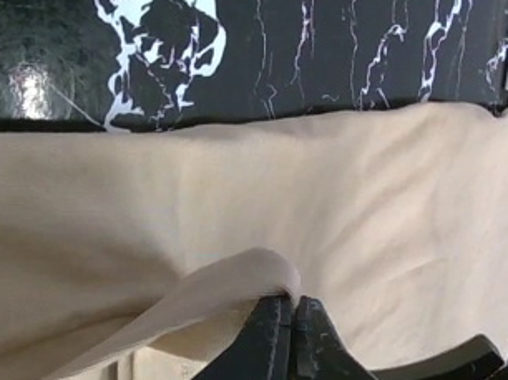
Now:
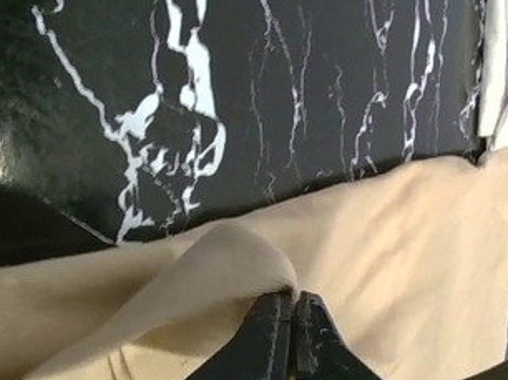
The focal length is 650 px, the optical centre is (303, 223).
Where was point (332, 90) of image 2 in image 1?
[346, 13]
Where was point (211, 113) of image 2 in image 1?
[212, 14]
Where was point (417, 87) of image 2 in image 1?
[441, 26]
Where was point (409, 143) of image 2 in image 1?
[427, 83]
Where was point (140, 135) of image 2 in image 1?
[134, 22]
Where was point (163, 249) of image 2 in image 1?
[152, 143]
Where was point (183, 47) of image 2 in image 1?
out of view
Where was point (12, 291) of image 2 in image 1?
out of view
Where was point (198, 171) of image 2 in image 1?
[194, 70]
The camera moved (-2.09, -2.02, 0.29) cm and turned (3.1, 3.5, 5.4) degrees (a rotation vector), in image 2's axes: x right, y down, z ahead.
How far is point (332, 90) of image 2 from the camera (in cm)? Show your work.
Match in image 1: (346, 13)
Lens distortion: small
Without the rotation = (346, 13) rotated by (-3.1, -3.5, -5.4) degrees = (288, 50)
Parallax in x = 288 - 332 = -44 px
Pixels from centre = 288 - 303 = -15 px
Depth = (focal length * move right - pixels from centre * move ahead) / parallax = (650 * (-2.09) - (-15) * 0.29) / (-44) = (-1358.5 - (-4.35)) / (-44) = -1354.15 / (-44) = 30.8 cm
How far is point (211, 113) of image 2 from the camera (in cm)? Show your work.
Match in image 1: (212, 14)
Lens distortion: small
Without the rotation = (212, 14) rotated by (-3.1, -3.5, -5.4) degrees = (155, 61)
Parallax in x = 155 - 211 = -56 px
Pixels from centre = 155 - 303 = -148 px
Depth = (focal length * move right - pixels from centre * move ahead) / parallax = (650 * (-2.09) - (-148) * 0.29) / (-56) = (-1358.5 - (-42.92)) / (-56) = -1315.58 / (-56) = 23.5 cm
